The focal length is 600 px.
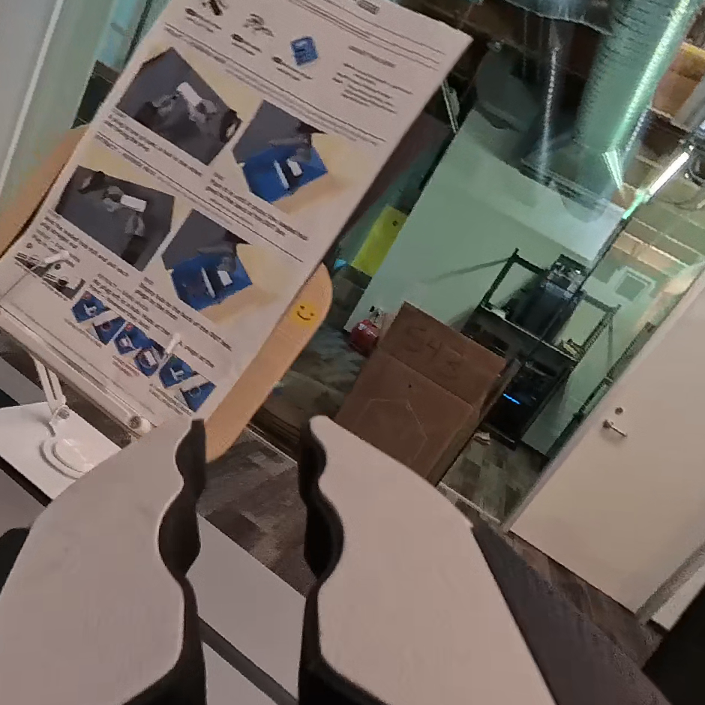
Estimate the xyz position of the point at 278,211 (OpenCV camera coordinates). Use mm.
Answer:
(-74, -122, 580)

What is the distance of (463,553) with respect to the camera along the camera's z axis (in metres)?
0.088

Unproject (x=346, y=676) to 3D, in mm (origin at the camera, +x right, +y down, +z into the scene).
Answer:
(-1, 38, 66)

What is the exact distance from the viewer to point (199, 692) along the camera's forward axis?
0.218ft

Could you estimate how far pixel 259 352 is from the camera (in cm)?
55.3

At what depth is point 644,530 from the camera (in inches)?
153.40

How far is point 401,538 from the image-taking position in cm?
9.0

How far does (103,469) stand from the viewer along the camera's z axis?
0.101m

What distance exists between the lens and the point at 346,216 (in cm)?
56.8

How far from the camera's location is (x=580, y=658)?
7.3cm

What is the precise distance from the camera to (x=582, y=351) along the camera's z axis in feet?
17.597

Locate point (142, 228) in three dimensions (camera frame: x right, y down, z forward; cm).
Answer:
(-21.0, -11.5, 59.4)
